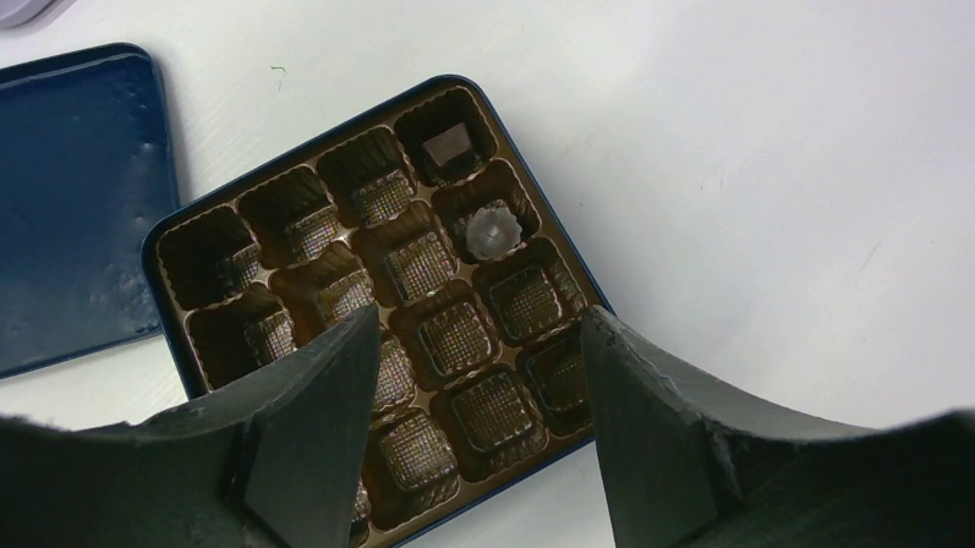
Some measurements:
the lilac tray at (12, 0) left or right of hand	left
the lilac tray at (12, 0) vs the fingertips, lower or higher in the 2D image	higher
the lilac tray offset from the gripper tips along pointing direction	26.7 centimeters
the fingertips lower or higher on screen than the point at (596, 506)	higher
